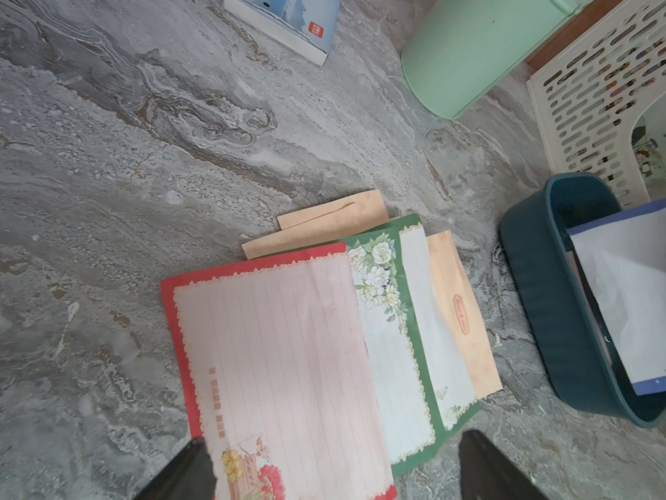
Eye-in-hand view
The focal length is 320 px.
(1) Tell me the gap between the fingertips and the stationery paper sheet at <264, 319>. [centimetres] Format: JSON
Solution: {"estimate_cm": 13.1}
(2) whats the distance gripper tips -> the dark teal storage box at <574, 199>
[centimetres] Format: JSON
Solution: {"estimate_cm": 42.4}
